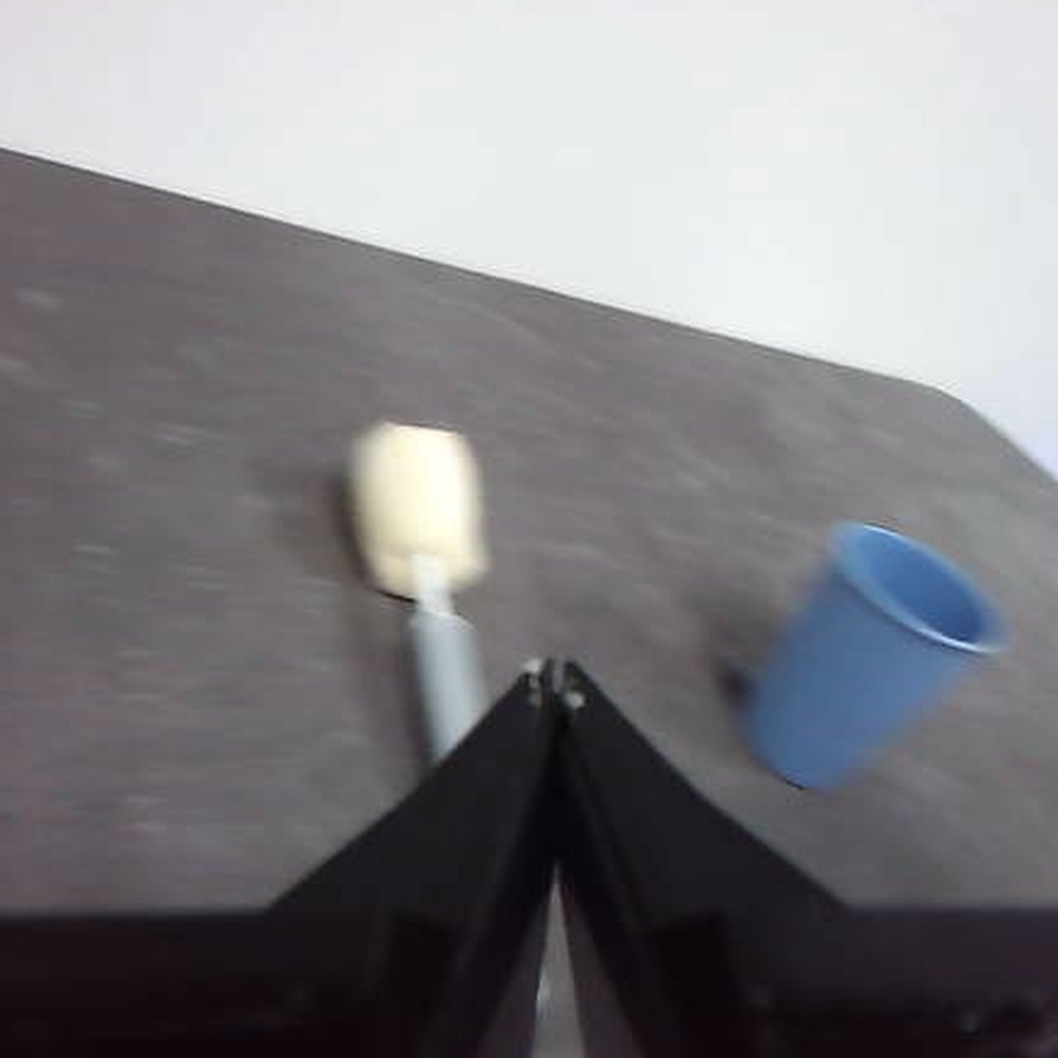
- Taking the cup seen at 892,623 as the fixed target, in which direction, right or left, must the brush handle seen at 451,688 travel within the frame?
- Right
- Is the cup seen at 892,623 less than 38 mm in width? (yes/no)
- No
